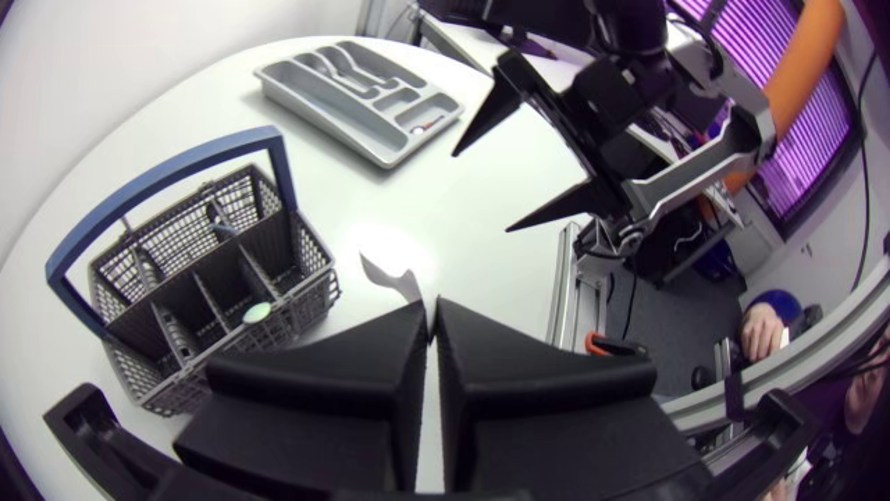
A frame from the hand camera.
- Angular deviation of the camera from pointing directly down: 38°
